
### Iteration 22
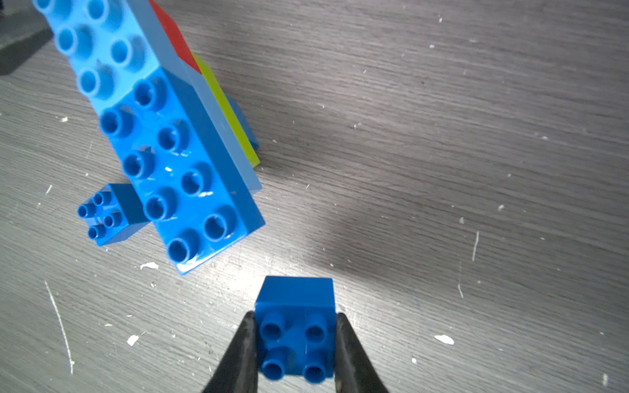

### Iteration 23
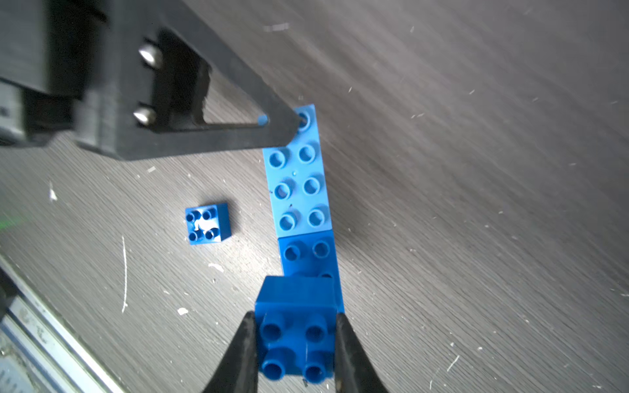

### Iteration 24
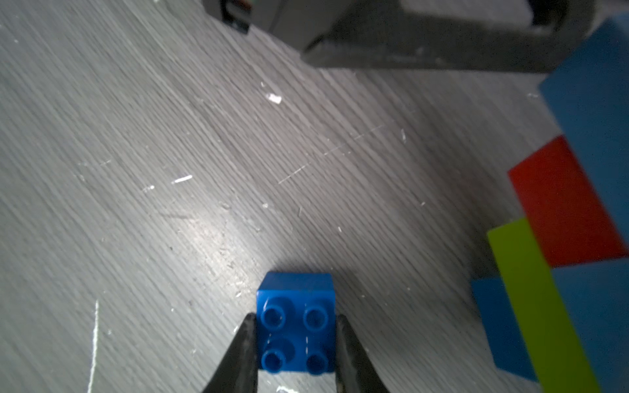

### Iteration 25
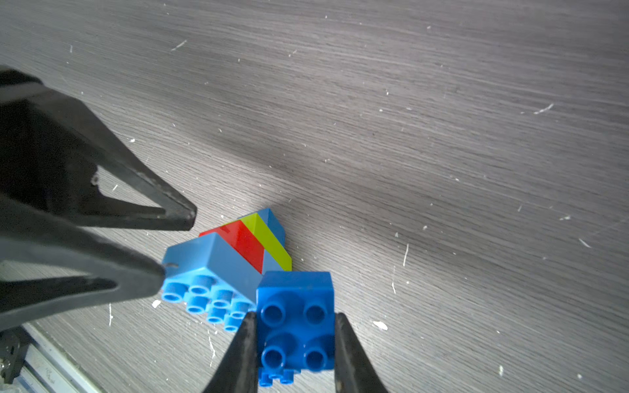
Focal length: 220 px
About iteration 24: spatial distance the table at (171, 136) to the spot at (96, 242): 6.3cm
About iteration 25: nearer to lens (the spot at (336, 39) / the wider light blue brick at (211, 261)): The wider light blue brick at (211, 261)
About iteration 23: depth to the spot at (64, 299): 24.7cm
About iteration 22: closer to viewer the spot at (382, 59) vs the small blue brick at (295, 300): The small blue brick at (295, 300)
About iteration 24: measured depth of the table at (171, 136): 10.4cm
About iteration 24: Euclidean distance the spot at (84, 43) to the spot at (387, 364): 20.2cm
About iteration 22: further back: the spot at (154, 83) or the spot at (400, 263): The spot at (400, 263)
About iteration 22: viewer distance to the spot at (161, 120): 8.7cm
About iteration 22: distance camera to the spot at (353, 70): 13.8cm
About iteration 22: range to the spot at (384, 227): 13.8cm
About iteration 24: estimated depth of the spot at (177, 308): 10.8cm
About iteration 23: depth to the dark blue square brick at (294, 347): 8.3cm
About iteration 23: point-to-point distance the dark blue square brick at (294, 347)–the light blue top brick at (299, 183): 6.7cm
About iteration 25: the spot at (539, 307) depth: 15.0cm
